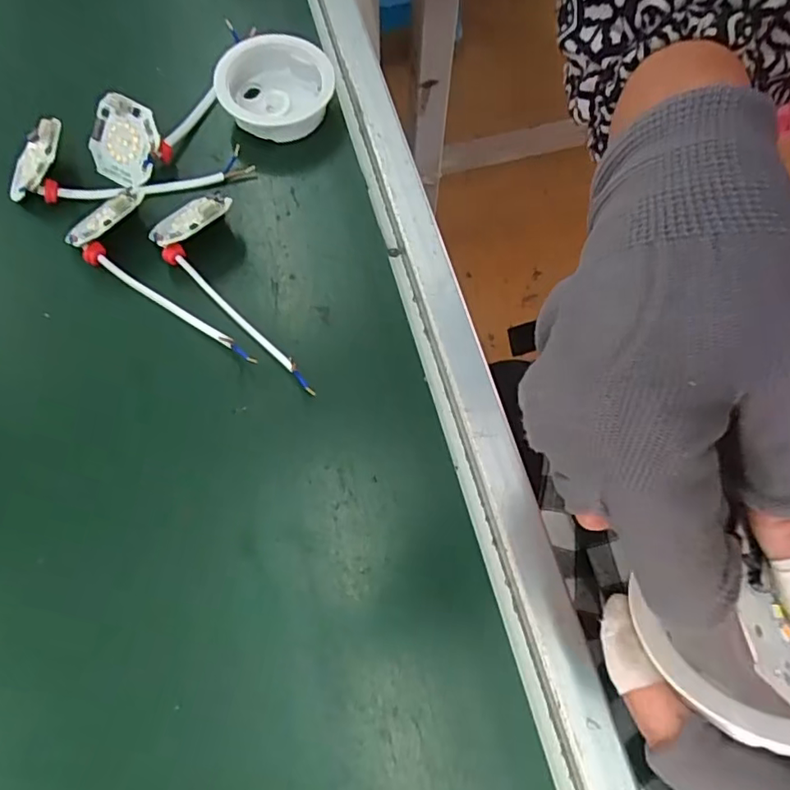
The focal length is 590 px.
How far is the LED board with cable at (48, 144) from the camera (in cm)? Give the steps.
Edge pixels: (16, 160), (255, 169)
Real size ≈ 14.1 cm
Size in pixels = √((255 - 16)² + (169 - 160)²) = 239 px
Distance from the camera = focal length · real size / size in pixels = 590 · 14.1 / 239 = 34.8 cm
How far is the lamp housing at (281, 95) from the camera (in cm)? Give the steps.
Edge pixels: (212, 85), (335, 85)
Real size ≈ 7.7 cm
Size in pixels = 335 - 212 = 123 px
Distance from the camera = focal length · real size / size in pixels = 590 · 7.7 / 123 = 36.9 cm
